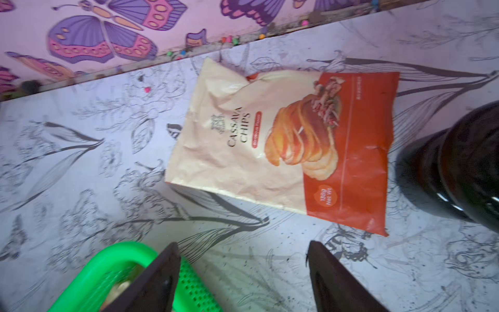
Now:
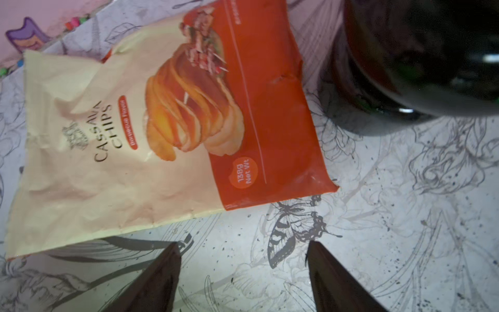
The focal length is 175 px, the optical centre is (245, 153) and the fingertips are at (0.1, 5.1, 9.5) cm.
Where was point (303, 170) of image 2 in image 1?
[368, 213]
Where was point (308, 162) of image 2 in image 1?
[373, 209]
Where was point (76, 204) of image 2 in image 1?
[212, 167]
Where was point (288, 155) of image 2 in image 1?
[361, 199]
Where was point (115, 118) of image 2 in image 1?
[250, 124]
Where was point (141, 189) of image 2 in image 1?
[251, 175]
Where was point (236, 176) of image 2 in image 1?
[319, 195]
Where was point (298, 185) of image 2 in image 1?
[361, 221]
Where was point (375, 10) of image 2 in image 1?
[464, 150]
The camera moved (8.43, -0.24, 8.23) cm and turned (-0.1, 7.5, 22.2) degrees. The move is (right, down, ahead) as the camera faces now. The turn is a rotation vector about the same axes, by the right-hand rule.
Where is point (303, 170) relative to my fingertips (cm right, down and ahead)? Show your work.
Same point in image 1: (368, 213)
Lens distortion: small
Corrected for the turn = (368, 213) rotated by (0.1, -7.5, -22.2) degrees = (349, 165)
Disparity in x = 349 - 303 = 46 px
Pixels from centre = 349 - 245 = 104 px
Depth = (focal length · move right - pixels from centre · move ahead) / disparity = (175 · 8.43 - 104 · 8.23) / 46 = (1475.25 - 855.92) / 46 = 619.33 / 46 = 13.5 cm
Right of the camera = (x - centre x) · depth / focal length = (303 - 245) · 13.5 / 175 = 4.5 cm
Down from the camera = (y - centre y) · depth / focal length = (170 - 153) · 13.5 / 175 = 1.3 cm
From the fingertips = (right, down, depth) - fingertips = (4.5, 1.3, 13.5) - (0.1, 5.1, 9.5) = (4.4, -3.8, 4.0) cm
Between the fingers? no
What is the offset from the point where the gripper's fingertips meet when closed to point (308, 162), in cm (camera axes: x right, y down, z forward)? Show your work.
Same point in image 1: (373, 209)
Lens distortion: small
Corrected for the turn = (373, 209) rotated by (0.1, -7.5, -22.2) degrees = (351, 160)
Disparity in x = 351 - 308 = 43 px
Pixels from centre = 351 - 245 = 106 px
Depth = (focal length · move right - pixels from centre · move ahead) / disparity = (175 · 8.43 - 106 · 8.23) / 43 = (1475.25 - 872.38) / 43 = 602.87 / 43 = 14.0 cm
Right of the camera = (x - centre x) · depth / focal length = (308 - 245) · 14.0 / 175 = 5.0 cm
Down from the camera = (y - centre y) · depth / focal length = (162 - 153) · 14.0 / 175 = 0.7 cm
From the fingertips = (right, down, depth) - fingertips = (5.0, 0.7, 14.0) - (0.1, 5.1, 9.5) = (4.9, -4.4, 4.5) cm
Between the fingers? no
